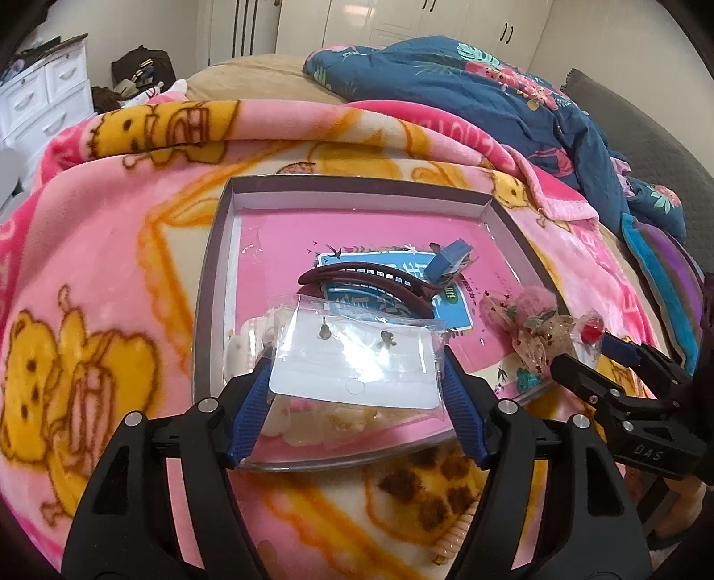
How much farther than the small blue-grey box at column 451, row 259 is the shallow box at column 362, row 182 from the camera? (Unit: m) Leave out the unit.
0.045
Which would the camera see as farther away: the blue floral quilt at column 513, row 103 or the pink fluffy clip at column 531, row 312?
blue floral quilt
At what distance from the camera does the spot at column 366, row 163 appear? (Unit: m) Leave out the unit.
0.343
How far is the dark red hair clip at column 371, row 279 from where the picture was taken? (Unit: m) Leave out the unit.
0.203
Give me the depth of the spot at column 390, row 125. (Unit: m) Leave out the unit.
0.332
